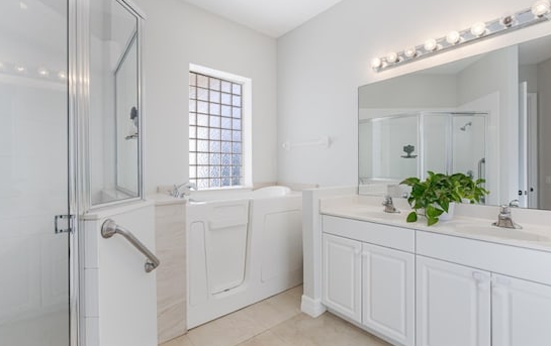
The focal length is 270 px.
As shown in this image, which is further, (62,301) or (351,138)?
(351,138)

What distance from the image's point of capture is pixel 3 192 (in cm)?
137

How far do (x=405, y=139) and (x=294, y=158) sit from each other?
4.29 feet

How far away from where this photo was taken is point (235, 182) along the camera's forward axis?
125 inches

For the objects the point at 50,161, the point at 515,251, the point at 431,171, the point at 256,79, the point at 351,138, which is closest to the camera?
the point at 515,251

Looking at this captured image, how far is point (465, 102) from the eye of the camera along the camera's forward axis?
1.73m

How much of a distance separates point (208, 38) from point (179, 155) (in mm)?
1243

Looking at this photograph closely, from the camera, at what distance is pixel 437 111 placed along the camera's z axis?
6.10 ft

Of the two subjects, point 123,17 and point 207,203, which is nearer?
point 123,17

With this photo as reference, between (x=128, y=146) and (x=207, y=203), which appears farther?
(x=207, y=203)

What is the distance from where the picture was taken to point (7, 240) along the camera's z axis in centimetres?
138

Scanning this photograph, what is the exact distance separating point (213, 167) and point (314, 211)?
4.81ft

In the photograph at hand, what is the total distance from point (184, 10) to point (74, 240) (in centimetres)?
233

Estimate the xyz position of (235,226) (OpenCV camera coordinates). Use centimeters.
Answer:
(-31, 42, 213)

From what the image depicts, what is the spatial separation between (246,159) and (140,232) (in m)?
1.82

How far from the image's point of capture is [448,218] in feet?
5.19

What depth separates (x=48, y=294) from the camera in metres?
1.35

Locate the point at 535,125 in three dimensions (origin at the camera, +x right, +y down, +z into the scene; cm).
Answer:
(146, -27, 144)

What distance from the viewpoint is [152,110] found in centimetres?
238

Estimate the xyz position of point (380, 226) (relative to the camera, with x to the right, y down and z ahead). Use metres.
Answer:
(0.65, 0.33, 1.62)

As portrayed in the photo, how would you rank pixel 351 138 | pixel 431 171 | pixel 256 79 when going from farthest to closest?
pixel 256 79, pixel 351 138, pixel 431 171

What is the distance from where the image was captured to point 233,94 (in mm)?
3176

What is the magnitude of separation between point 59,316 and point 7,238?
50cm
